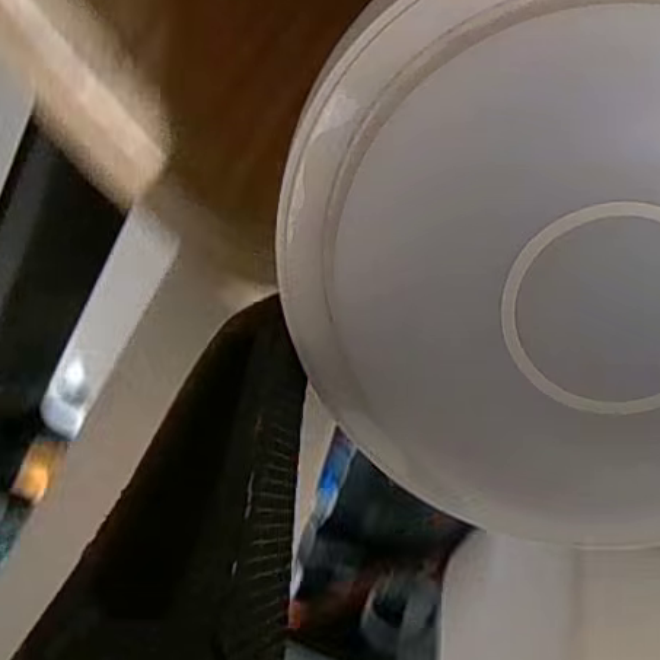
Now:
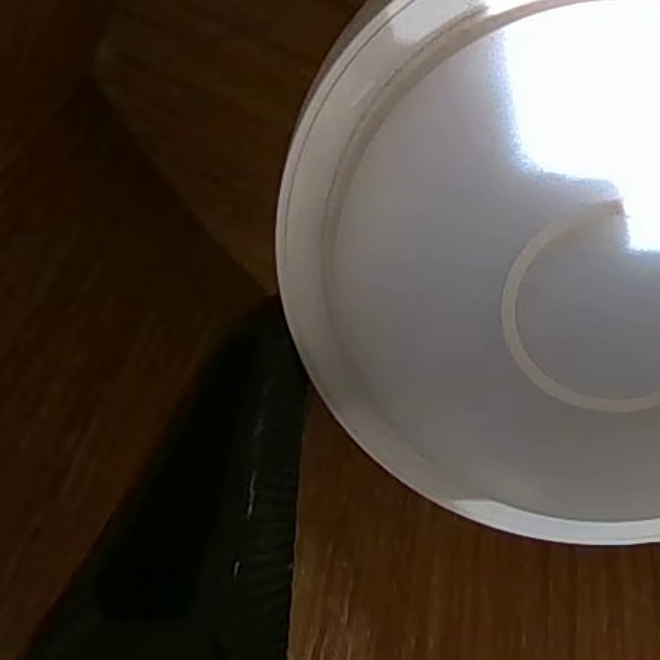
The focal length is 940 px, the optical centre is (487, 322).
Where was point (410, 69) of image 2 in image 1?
moved
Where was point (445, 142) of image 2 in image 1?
moved
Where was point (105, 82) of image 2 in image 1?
out of view
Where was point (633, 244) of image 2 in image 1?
moved
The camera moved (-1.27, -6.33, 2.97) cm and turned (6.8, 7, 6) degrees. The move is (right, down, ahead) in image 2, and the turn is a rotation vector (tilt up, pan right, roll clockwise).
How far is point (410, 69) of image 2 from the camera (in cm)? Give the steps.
Same point in image 1: it moved, so can't triangulate
Depth by eye ~ 8.7 cm
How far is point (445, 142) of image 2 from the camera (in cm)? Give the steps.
Same point in image 1: it moved, so can't triangulate
Depth by eye ~ 8.9 cm
